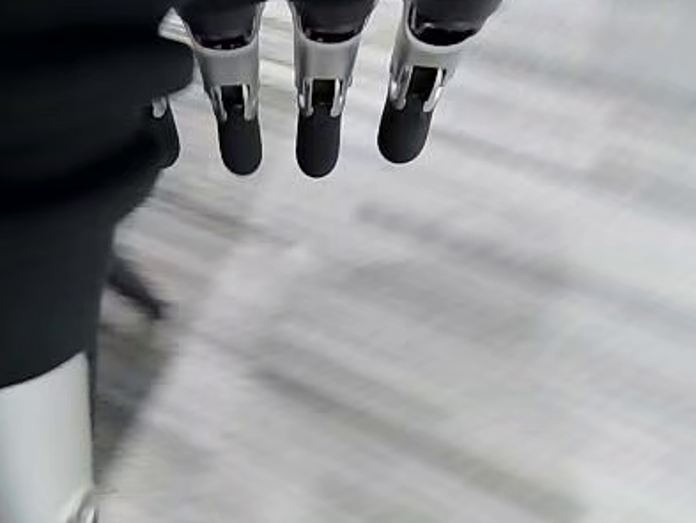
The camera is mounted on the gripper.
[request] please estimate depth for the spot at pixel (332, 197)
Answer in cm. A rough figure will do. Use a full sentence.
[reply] The spot at pixel (332, 197) has a depth from the camera of 61 cm.
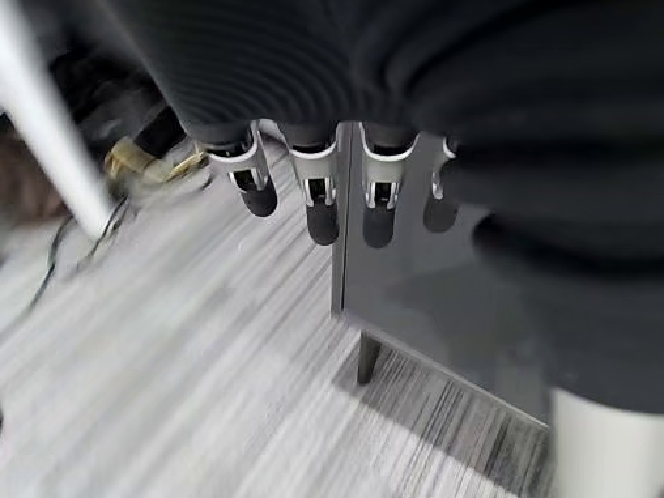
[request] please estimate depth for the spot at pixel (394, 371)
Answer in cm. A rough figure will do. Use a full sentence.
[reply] The spot at pixel (394, 371) has a depth from the camera of 68 cm.
